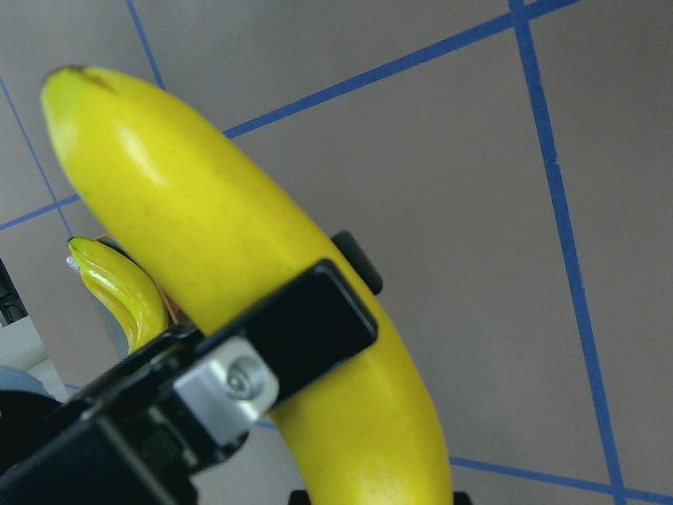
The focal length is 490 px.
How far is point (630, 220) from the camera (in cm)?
33.6
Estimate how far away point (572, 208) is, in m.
0.36
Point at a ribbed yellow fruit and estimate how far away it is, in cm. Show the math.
Position in the image: (197, 215)
Edges: (200, 327), (323, 233)
Size in the image = √((323 - 200)² + (327 - 233)²) = 155 px
Physical size ≈ 3.7 cm
Depth = focal length × physical size / size in the image = 490 × 3.7 / 155 = 11.7 cm
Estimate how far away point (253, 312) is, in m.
0.11
